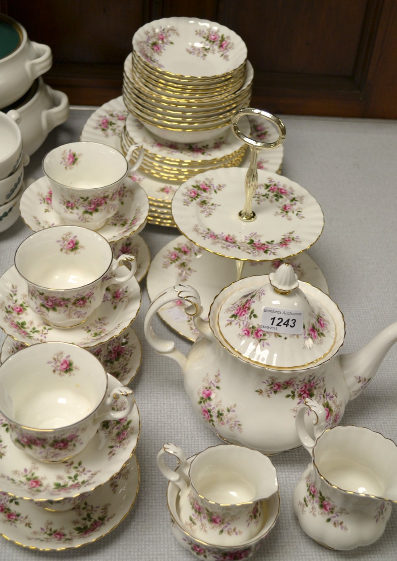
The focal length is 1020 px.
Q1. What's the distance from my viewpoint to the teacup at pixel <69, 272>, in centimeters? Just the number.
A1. 101.6

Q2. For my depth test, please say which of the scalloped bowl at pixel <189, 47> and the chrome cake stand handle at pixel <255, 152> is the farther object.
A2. scalloped bowl

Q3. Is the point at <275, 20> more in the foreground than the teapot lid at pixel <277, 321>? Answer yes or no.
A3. no

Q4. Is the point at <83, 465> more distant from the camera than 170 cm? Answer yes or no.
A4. no

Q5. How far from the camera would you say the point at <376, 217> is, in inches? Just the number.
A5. 50.7

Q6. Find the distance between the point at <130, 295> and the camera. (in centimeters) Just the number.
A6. 100.2

